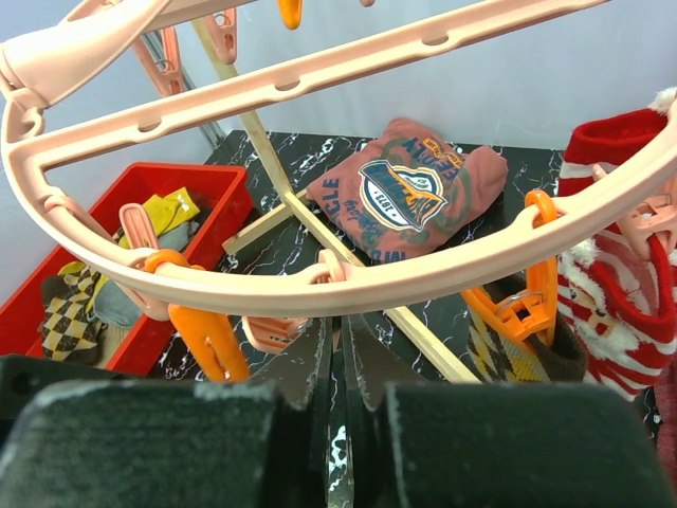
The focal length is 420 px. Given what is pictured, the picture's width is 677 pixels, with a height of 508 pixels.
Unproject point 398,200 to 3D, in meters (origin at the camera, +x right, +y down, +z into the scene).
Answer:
(0.083, -0.087, 0.621)

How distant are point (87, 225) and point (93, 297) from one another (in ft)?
1.860

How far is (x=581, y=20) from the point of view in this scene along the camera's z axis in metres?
0.494

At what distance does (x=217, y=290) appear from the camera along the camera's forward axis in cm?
11.5

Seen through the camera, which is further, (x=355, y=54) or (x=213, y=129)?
(x=213, y=129)

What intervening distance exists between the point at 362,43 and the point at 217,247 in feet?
1.788

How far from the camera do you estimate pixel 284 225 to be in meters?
0.699

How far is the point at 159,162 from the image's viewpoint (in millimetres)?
863

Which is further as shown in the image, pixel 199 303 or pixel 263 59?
pixel 263 59

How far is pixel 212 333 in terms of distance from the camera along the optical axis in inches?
6.09

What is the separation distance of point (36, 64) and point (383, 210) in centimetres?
46.6

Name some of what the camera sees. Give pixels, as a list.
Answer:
- orange plastic clip (529,302)

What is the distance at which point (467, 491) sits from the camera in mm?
30

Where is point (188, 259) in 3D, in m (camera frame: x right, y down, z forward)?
(-0.225, 0.002, 0.605)

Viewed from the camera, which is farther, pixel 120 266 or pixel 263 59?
pixel 263 59

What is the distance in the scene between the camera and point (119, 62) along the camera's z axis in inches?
29.58

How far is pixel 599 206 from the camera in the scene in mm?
107

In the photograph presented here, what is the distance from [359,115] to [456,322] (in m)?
0.435
